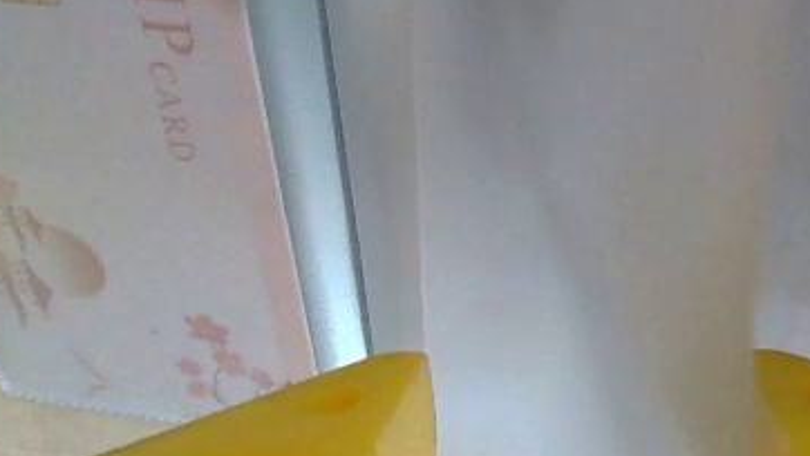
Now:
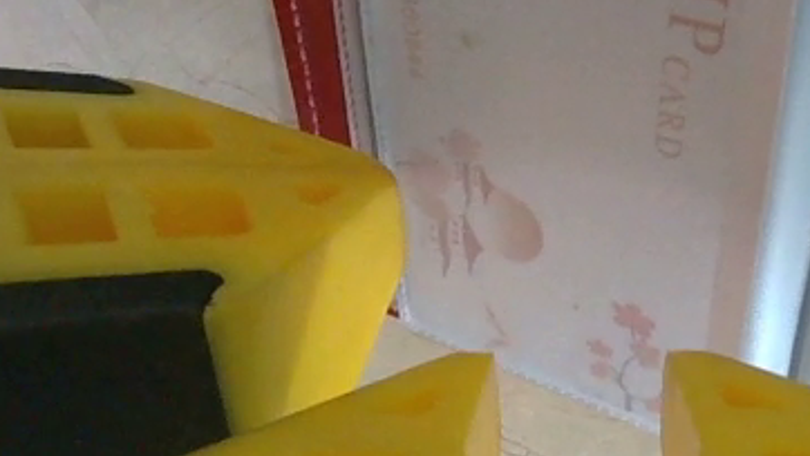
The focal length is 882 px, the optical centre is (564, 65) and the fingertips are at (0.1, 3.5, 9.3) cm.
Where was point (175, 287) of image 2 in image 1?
out of view
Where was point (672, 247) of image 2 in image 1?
[218, 249]
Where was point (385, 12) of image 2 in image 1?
out of view
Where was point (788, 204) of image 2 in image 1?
[301, 187]
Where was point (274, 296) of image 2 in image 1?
out of view
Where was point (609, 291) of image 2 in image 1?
[178, 307]
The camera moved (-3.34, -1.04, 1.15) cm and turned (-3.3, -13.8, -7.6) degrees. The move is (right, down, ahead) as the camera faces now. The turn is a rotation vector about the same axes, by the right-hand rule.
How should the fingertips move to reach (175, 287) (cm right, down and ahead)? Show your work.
Same point in image 1: out of view, so can't triangulate
Estimated depth ≈ 7.8 cm
Right of the camera = (x - centre x) × depth / focal length = (175 - 564) × 7.8 / 882 = -3.4 cm
Down from the camera = (y - centre y) × depth / focal length = (287 - 65) × 7.8 / 882 = 2.0 cm
Offset = (right, down, depth) - fingertips = (-3.4, 2.0, 7.8) - (0.1, 3.5, 9.3) = (-3.5, -1.5, -1.5) cm
If I closed now, would that point be between the fingertips? no
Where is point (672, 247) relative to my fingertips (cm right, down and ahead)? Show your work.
Same point in image 1: (218, 249)
Lens distortion: small
With the camera's turn undone = (218, 249) rotated by (3.3, 13.8, 7.6) degrees = (431, 156)
Parallax in x = 431 - 672 = -241 px
Pixels from centre = 431 - 564 = -133 px
Depth = (focal length × move right - pixels from centre × move ahead) / parallax = (882 × (-3.34) - (-133) × 1.15) / (-241) = (-2945.88 - (-152.95)) / (-241) = -2792.93 / (-241) = 11.6 cm
Right of the camera = (x - centre x) × depth / focal length = (672 - 564) × 11.6 / 882 = 1.4 cm
Down from the camera = (y - centre y) × depth / focal length = (247 - 65) × 11.6 / 882 = 2.4 cm
Offset = (right, down, depth) - fingertips = (1.4, 2.4, 11.6) - (0.1, 3.5, 9.3) = (1.3, -1.1, 2.3) cm
If I closed now, would that point be between the fingertips? no
